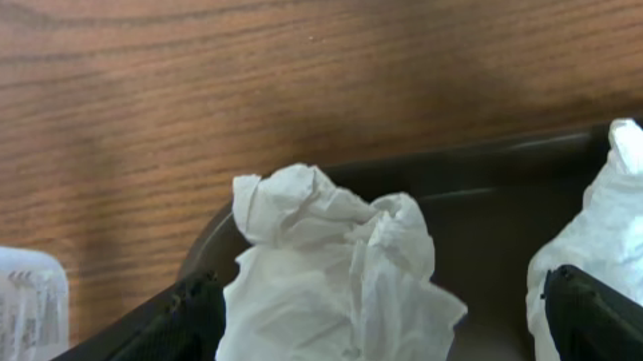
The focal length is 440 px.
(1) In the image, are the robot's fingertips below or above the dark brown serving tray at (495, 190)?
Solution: below
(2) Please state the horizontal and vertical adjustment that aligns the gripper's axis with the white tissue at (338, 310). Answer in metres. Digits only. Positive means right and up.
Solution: -0.011, -0.024
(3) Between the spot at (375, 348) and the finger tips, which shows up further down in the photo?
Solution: the spot at (375, 348)
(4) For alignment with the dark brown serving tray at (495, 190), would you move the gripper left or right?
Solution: right
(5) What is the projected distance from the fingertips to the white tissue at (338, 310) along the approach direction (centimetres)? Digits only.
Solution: 1.6
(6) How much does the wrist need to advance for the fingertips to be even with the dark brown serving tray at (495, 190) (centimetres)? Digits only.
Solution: 6.0
